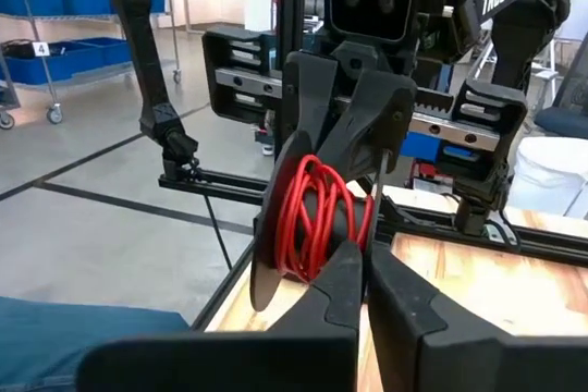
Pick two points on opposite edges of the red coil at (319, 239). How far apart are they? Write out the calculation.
Real size ≈ 3.9 cm
Opposite edges: (308, 281), (337, 175)
Size in the image = √((337 − 308)² + (281 − 175)²) = 110 px
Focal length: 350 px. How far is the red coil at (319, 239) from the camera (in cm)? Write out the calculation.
Depth = focal length × real size ÷ size in the image = 350 × 3.9 ÷ 110 = 12.4 cm
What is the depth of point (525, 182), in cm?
167.7
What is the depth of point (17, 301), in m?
0.58
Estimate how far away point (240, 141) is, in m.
2.89
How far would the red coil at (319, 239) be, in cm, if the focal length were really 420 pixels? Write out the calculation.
Depth = focal length × real size ÷ size in the image = 420 × 3.9 ÷ 110 = 14.9 cm
